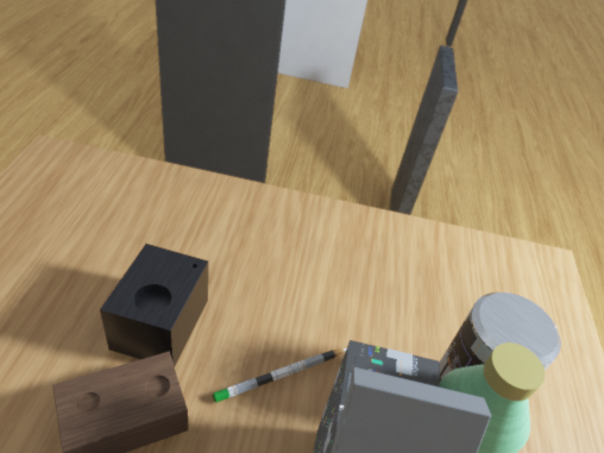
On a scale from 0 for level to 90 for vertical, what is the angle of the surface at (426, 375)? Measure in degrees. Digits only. 0
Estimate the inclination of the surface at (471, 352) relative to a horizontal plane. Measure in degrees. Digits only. 90
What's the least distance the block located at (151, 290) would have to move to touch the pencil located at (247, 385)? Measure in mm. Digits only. 42
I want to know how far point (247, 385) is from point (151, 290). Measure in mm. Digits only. 114
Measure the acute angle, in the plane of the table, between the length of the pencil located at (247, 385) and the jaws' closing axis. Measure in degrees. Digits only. 30
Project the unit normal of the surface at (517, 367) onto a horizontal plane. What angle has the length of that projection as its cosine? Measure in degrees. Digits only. 90
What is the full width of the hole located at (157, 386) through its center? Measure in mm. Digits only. 19
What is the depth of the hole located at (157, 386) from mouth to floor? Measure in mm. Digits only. 5
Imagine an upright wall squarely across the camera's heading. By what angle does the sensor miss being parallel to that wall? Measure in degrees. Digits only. 42
